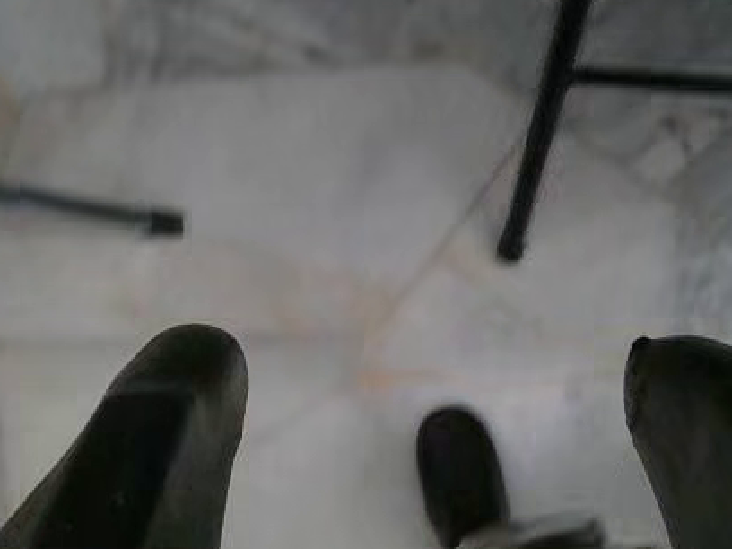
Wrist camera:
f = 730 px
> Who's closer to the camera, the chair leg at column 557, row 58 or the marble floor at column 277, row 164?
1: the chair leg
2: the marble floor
1: the chair leg
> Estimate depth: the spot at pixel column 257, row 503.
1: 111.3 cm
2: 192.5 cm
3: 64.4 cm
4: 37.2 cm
3: 64.4 cm
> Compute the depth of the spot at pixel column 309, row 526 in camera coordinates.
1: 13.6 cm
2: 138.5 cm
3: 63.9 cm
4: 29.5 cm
3: 63.9 cm
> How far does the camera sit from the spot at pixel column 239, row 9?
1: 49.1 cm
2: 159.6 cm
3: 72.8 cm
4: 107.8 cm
3: 72.8 cm
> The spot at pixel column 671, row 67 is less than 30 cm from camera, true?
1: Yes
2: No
2: No
